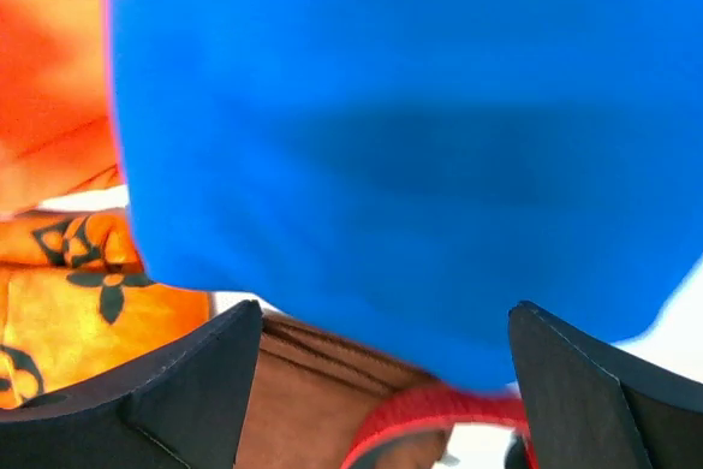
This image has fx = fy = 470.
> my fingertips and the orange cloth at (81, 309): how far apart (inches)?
9.3
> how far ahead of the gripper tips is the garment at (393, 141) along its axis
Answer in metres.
0.102
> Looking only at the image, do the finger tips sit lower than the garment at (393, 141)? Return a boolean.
True
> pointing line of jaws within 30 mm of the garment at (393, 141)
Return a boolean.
True
